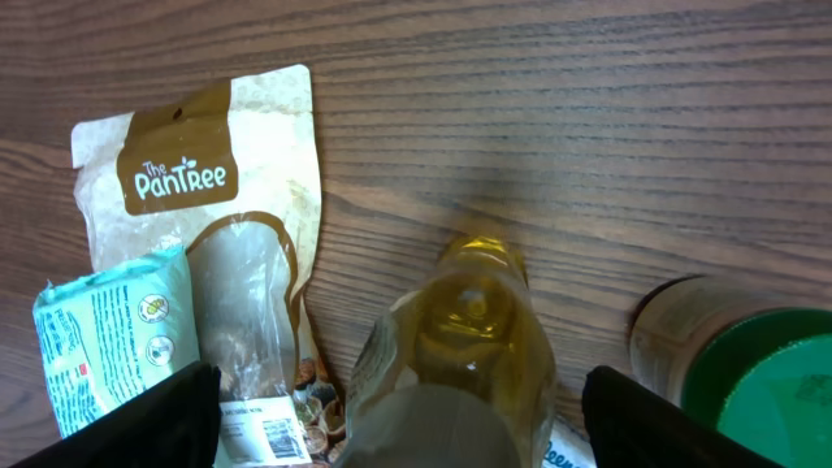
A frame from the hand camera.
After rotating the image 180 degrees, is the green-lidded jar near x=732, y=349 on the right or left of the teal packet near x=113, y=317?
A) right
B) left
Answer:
B
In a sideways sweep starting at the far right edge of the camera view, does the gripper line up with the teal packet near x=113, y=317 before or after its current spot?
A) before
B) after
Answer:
B
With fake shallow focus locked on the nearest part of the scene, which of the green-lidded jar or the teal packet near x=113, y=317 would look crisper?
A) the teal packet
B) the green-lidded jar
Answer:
B
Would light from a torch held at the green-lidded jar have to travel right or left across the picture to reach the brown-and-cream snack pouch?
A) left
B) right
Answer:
A
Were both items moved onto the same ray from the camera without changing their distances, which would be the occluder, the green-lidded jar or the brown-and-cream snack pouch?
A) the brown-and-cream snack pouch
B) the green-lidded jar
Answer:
B
